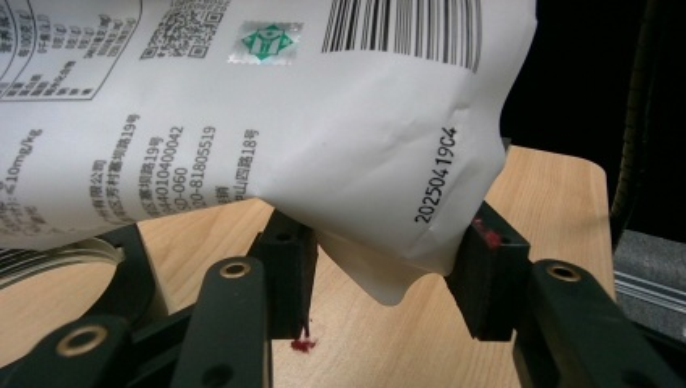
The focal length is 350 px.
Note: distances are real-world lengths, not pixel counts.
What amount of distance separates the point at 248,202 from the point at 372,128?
23.8cm

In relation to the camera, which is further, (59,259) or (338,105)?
(59,259)

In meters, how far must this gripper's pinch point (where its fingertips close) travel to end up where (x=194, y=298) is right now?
0.142

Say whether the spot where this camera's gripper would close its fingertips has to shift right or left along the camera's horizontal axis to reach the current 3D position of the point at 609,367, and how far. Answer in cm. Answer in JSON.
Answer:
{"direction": "right", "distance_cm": 2.5}

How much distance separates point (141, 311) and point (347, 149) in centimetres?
7.2

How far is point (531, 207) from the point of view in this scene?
0.886 ft

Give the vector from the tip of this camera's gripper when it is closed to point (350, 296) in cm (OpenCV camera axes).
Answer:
(-0.6, 5.1, 8.8)

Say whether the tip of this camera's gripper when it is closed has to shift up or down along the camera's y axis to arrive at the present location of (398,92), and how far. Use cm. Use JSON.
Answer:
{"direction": "up", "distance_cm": 2.5}

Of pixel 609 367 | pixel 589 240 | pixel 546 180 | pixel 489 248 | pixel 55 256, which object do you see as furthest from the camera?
pixel 546 180

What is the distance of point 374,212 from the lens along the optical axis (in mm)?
68

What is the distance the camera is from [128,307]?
0.293ft

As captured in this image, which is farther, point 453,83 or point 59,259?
point 59,259

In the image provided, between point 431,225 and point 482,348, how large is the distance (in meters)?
0.133

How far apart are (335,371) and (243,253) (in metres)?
0.105

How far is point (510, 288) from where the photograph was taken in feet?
0.236

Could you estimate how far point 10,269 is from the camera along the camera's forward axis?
124mm

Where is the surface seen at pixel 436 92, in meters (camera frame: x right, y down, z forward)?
(0.016, -0.018, 0.062)

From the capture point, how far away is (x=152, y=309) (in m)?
0.101

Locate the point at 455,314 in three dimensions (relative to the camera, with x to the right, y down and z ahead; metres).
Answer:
(0.061, 0.065, 0.191)

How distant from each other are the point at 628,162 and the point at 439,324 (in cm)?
17.8

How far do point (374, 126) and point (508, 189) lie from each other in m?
0.264

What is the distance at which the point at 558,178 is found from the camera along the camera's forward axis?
302mm

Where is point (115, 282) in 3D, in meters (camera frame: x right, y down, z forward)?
(-0.069, 0.027, 0.106)

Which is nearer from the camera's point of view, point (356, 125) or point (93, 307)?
point (356, 125)

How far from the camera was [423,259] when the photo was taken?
3.10 inches

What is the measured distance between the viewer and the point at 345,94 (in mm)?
62

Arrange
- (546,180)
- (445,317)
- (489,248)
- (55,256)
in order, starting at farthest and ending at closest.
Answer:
(546,180) → (445,317) → (55,256) → (489,248)
